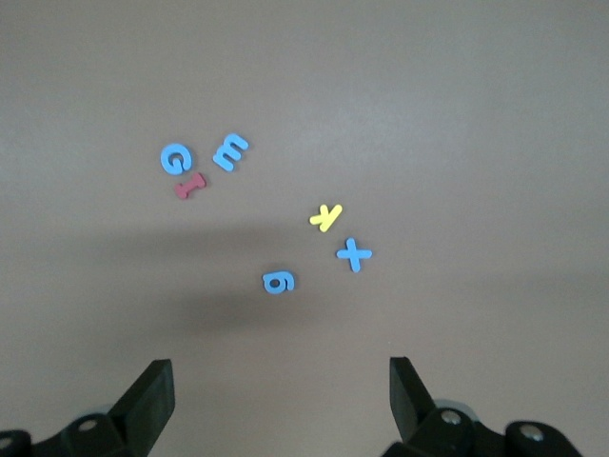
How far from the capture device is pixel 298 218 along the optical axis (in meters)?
0.399

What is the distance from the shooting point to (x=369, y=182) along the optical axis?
39.5 centimetres

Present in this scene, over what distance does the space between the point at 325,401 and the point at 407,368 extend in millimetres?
331

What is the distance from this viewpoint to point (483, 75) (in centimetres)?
38.2

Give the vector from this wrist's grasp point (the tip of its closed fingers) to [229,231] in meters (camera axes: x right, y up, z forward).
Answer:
(-0.072, 0.058, 0.236)

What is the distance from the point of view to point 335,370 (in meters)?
0.424

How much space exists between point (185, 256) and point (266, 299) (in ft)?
0.333

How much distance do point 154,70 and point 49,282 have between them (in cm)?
25.8

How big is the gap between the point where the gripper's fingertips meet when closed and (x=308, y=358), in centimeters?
27.2

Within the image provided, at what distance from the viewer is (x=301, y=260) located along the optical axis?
15.96 inches

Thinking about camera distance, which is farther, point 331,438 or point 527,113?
point 331,438

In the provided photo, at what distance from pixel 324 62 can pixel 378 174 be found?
0.423ft

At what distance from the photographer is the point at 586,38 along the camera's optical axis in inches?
14.88

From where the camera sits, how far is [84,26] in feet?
1.211

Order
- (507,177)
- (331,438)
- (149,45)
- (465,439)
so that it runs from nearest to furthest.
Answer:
(465,439) < (149,45) < (507,177) < (331,438)

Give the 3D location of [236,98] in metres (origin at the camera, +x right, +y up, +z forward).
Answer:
(-0.073, 0.136, 0.381)

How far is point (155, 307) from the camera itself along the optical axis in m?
0.410

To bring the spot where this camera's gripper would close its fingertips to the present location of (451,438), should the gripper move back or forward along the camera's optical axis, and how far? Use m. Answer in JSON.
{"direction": "back", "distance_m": 0.069}

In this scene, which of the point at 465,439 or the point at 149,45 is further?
the point at 149,45

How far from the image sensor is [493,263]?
0.409m

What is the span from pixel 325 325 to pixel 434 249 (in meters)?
0.147

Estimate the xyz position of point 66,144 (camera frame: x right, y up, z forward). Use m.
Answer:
(-0.253, 0.090, 0.385)

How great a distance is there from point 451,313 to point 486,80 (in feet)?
0.837

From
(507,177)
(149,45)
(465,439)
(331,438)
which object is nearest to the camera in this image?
(465,439)

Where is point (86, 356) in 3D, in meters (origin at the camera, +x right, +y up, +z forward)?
(-0.252, -0.145, 0.417)

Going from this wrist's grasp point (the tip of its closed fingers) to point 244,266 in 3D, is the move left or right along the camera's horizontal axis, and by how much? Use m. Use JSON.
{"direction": "left", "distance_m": 0.058}

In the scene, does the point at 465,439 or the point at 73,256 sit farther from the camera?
the point at 73,256
